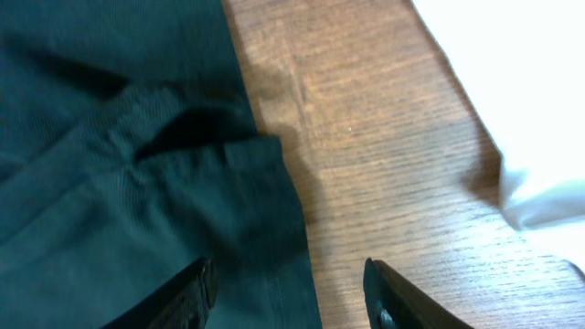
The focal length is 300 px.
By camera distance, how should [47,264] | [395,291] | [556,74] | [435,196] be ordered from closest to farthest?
[395,291]
[556,74]
[435,196]
[47,264]

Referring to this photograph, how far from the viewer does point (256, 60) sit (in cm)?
10.7

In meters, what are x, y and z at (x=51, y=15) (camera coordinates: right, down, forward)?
(-0.089, -0.056, 0.110)

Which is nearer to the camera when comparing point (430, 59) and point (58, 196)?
point (430, 59)

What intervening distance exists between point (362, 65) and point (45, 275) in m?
0.173

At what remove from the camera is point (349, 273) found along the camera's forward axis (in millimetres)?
126

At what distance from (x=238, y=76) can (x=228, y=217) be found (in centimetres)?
5.6

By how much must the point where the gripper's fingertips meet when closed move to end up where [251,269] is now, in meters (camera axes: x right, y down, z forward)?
(-0.016, 0.010, 0.030)

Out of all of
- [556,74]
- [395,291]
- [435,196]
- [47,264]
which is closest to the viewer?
[395,291]

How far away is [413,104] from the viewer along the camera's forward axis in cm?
10.6

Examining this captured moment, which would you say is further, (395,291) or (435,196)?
(435,196)

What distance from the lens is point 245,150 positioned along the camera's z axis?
113 mm

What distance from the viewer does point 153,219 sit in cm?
12.3

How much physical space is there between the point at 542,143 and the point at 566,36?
0.107 ft

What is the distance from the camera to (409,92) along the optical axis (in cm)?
10.5

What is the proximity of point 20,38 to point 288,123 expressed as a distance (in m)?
0.108

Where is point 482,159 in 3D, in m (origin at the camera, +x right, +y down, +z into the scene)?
(0.071, -0.001, 0.109)

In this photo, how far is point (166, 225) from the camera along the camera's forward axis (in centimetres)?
12.3

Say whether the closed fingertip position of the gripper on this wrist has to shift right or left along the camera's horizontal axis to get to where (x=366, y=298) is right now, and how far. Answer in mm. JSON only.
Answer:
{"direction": "right", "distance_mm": 25}

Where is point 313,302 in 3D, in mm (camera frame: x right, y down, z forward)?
(10, 60, 128)

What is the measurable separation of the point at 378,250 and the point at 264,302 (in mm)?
54

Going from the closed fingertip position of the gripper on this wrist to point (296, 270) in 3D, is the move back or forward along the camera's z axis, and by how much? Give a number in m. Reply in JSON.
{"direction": "forward", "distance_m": 0.030}

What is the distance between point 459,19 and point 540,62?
28 mm

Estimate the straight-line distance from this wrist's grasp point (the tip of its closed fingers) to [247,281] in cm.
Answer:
4.0

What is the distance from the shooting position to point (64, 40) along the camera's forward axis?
112 mm

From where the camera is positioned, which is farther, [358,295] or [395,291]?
[358,295]

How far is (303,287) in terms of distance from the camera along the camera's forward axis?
0.126 m
